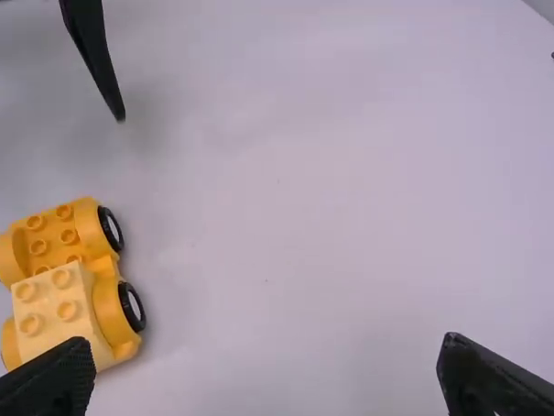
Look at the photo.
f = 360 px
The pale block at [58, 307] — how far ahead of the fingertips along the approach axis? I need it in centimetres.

5.3 cm

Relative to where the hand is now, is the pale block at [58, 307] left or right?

Left

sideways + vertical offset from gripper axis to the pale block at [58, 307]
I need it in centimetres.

8.9 cm left, 2.7 cm down

